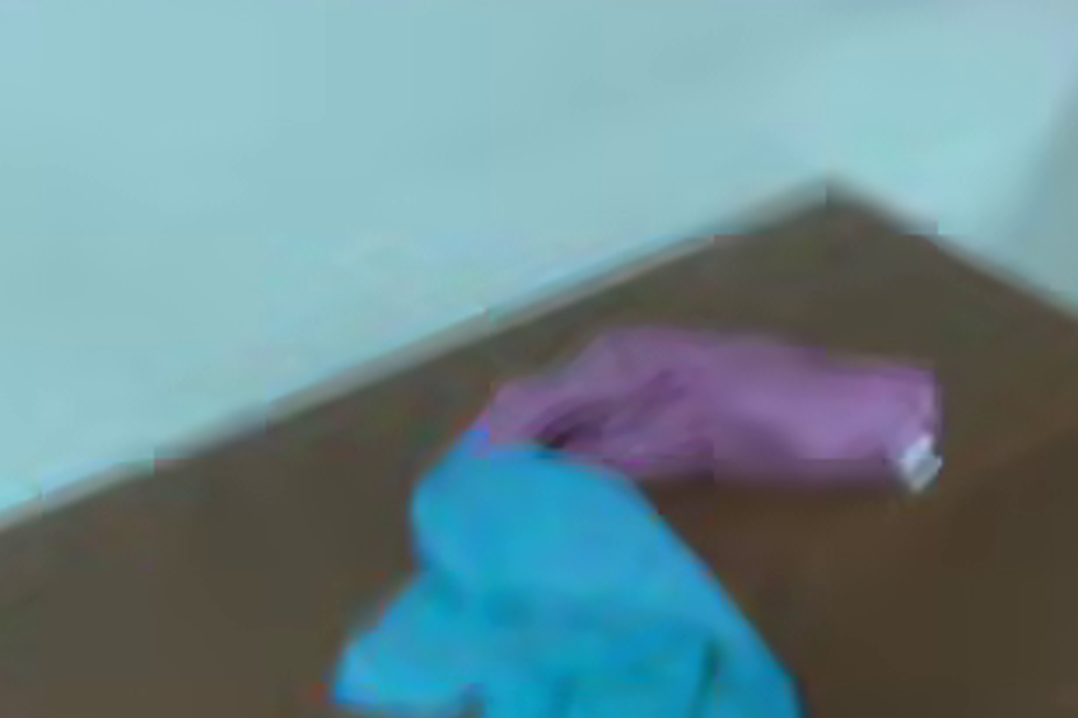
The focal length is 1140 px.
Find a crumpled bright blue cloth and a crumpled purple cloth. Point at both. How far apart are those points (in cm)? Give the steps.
Crumpled bright blue cloth: pixel (582, 646), depth ~ 54.5 cm
Crumpled purple cloth: pixel (719, 404), depth ~ 64.0 cm
Difference in the image plane ~ 14.4 cm
Depth difference = 64.0 - 54.5 = 9.5 cm
Straight-line distance = sqrt(difference in the image plane**2 + depth difference**2) = sqrt(14.4**2 + 9.5**2) = 17.3 cm
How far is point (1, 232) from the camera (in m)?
0.73
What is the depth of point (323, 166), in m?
0.77
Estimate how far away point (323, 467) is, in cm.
75.2
